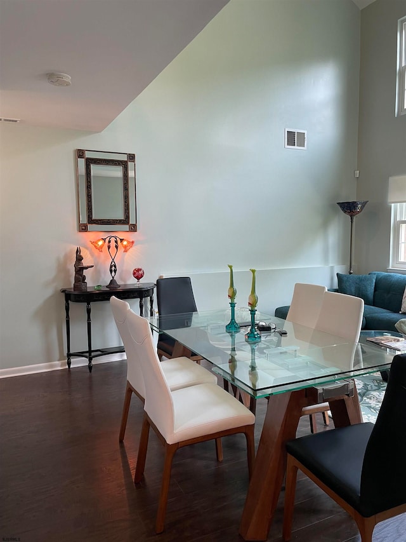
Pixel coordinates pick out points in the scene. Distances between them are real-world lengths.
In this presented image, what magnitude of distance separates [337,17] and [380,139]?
1.86 metres

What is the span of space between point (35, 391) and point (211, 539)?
2.37 metres

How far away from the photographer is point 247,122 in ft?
16.5

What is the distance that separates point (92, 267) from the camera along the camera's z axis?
4281mm

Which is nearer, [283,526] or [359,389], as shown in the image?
[283,526]

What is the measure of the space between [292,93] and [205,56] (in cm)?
133

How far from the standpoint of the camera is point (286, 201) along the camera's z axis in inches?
212

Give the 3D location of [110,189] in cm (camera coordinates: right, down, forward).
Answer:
(-101, -90, 431)

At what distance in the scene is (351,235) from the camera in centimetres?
584

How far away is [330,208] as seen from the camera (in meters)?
5.76

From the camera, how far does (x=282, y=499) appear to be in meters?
2.03

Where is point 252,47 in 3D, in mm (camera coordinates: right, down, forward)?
(630, -2852, 5031)

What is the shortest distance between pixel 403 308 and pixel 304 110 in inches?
116

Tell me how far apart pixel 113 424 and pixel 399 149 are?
4.91 metres

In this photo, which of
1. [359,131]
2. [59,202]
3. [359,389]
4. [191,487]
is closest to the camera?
[191,487]

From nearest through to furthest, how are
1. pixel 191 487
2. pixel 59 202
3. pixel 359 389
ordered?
1. pixel 191 487
2. pixel 359 389
3. pixel 59 202

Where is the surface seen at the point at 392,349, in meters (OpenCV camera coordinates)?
(1.14, 0.47, 2.35)

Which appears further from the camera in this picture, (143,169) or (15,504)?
(143,169)

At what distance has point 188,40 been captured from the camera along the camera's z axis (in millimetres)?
2230

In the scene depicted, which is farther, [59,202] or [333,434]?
[59,202]

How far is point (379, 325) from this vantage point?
14.5 feet

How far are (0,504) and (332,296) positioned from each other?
2.35 metres

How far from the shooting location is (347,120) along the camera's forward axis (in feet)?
19.1
